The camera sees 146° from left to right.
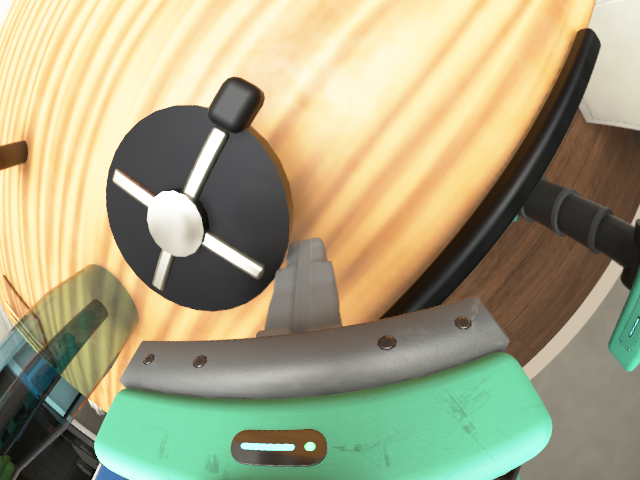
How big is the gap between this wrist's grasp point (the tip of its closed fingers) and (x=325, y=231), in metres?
0.060

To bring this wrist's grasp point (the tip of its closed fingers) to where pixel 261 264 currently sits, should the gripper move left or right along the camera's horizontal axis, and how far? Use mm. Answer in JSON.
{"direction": "left", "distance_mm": 23}

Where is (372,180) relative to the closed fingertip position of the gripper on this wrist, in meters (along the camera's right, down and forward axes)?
(0.048, -0.055, 0.039)

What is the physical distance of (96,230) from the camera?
214 millimetres

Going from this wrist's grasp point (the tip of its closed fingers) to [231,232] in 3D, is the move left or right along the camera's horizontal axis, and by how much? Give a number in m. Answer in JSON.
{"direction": "left", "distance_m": 0.038}

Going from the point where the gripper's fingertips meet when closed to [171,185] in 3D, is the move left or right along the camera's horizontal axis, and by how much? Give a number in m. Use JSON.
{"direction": "left", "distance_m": 0.070}

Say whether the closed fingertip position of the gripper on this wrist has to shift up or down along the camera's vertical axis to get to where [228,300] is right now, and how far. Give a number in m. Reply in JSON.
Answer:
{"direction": "down", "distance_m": 0.027}

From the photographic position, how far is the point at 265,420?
0.136 feet

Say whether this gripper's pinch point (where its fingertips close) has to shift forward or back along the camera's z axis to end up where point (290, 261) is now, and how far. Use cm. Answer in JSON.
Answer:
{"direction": "back", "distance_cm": 2.5}

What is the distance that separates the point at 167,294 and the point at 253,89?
0.429 ft

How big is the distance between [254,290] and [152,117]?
10.9 centimetres

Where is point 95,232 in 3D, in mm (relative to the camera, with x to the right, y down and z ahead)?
(-266, -9, 215)

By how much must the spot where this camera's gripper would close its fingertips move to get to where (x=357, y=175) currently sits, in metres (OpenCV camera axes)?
(0.036, -0.059, 0.038)

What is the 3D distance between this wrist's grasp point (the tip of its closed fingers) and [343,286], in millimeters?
90

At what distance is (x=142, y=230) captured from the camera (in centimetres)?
12.2

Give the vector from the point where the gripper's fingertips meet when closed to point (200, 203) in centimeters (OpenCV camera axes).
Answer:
(-5.2, -2.6, -3.8)

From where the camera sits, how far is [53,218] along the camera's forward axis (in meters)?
0.208

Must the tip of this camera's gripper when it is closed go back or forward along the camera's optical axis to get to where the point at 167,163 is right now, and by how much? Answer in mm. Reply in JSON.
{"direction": "back", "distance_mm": 45}

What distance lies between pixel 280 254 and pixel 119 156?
11.0 cm

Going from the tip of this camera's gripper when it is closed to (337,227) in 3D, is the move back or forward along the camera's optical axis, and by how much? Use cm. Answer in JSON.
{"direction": "forward", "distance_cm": 5.5}
